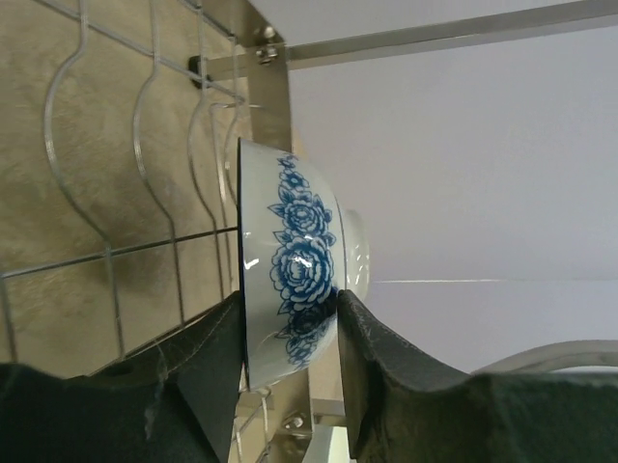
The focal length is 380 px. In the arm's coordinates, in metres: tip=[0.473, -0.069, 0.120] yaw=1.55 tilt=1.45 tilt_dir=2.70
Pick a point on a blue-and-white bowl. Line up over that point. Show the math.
Blue-and-white bowl: at (303, 250)
Spot straight below the gripper: (79, 305)
Gap right in the image: about -0.017 m (measured parallel to the ground, though from here the point appears right of the landing spot)
Gap up in the image: about 0.015 m
Image right, in the arm's axes = (cos(yaw), sin(yaw)) = (cos(1.55), sin(1.55)) = (0.021, 1.000)
Image up, in the arm's axes = (-sin(yaw), cos(yaw)) = (-1.000, 0.021)
Move = gap right * image right + gap up * image up = -0.017 * (0.021, 1.000) + 0.015 * (-1.000, 0.021) = (-0.015, -0.017) m
Goal = tip + move = (0.473, -0.069) + (-0.015, -0.017) = (0.458, -0.086) m
Distance to move = sqrt((-0.015)^2 + (-0.017)^2) = 0.023 m
Lined up to begin with (within 0.02 m)? 0.023 >= 0.02, so no
